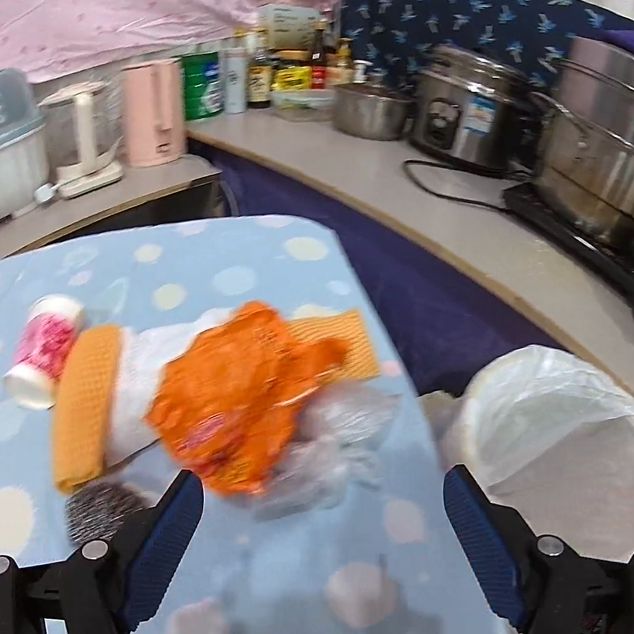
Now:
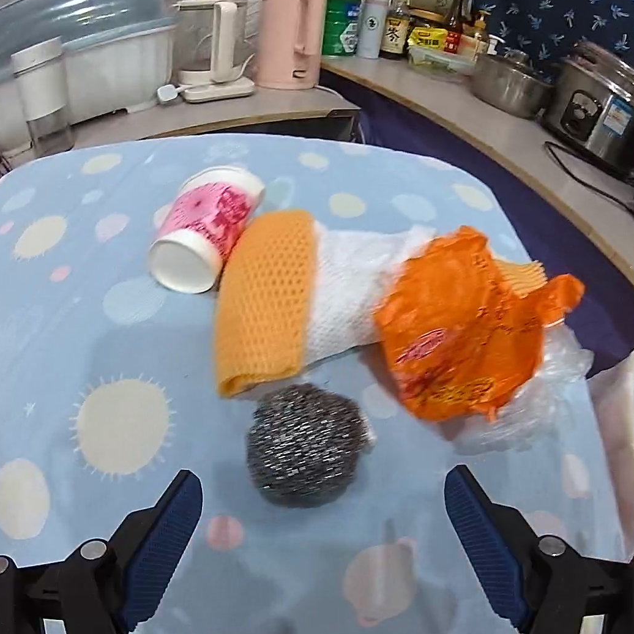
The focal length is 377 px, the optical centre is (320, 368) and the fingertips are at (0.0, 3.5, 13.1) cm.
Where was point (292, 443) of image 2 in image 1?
[84, 534]
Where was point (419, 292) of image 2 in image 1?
[184, 389]
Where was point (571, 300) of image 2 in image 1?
[333, 365]
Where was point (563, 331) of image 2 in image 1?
[349, 387]
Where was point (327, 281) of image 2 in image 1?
[126, 387]
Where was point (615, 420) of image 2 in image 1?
[454, 453]
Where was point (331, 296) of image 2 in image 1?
[129, 400]
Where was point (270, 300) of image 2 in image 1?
[76, 417]
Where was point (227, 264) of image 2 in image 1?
[59, 383]
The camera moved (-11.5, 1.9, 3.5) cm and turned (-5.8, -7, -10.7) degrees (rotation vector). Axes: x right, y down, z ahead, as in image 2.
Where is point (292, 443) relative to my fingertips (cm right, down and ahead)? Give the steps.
Match in image 1: (84, 534)
Lens distortion: too large to triangulate
Depth ≈ 16.0 cm
Right of the camera = (x - centre x) · depth / focal length = (292 - 320) · 16.0 / 377 = -1.2 cm
Down from the camera = (y - centre y) · depth / focal length = (443 - 368) · 16.0 / 377 = 3.2 cm
From the fingertips = (right, down, depth) - fingertips = (-1.2, 3.2, 16.0) - (0.0, 3.5, 13.1) = (-1.2, -0.3, 2.9) cm
Between the fingers? no
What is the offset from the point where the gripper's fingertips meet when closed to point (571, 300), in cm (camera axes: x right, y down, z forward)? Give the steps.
Match in image 1: (333, 365)
Lens distortion: too large to triangulate
Depth ≈ 19.0 cm
Right of the camera ≈ 15.2 cm
Down from the camera ≈ -4.1 cm
From the fingertips = (right, down, depth) - fingertips = (15.2, -4.1, 19.0) - (0.0, 3.5, 13.1) = (15.2, -7.6, 5.9) cm
Between the fingers? no
